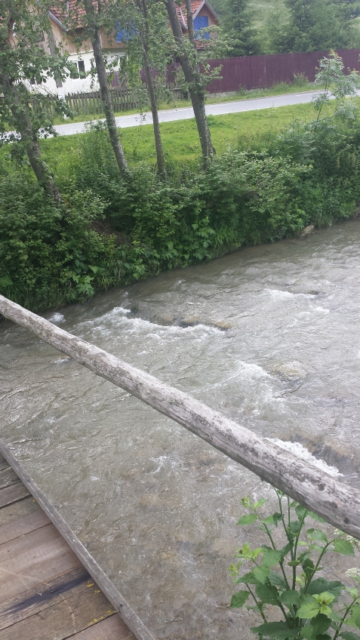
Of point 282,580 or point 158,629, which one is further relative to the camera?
point 158,629

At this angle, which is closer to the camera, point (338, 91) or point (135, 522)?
point (135, 522)

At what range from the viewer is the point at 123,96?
22.4m

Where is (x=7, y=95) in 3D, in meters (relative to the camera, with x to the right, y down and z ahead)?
(-2.89, -3.75, 9.00)

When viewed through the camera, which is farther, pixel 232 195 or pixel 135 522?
pixel 232 195

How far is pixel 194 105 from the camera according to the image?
13.1m

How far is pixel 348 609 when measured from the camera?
255 cm

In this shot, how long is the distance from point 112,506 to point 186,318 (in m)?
4.76

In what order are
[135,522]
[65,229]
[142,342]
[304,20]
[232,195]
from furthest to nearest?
[304,20], [232,195], [65,229], [142,342], [135,522]

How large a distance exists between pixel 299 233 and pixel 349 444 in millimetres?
8326

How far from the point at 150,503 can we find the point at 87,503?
622 mm

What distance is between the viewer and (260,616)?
12.9ft

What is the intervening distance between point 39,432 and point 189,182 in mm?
7581

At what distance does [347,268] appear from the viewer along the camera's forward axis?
11.0 meters

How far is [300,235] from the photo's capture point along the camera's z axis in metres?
13.2

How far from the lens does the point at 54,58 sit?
8578 millimetres

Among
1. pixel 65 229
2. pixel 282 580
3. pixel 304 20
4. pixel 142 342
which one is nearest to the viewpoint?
pixel 282 580

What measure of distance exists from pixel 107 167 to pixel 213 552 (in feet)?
31.2

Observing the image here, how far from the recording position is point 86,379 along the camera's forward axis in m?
7.71

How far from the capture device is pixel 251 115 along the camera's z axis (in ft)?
63.1

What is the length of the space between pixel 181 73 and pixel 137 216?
4.09 meters

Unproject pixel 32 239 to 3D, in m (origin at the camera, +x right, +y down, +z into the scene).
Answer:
(-2.73, -1.49, 9.98)

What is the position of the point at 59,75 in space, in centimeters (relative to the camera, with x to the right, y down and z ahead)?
(-196, -397, 873)
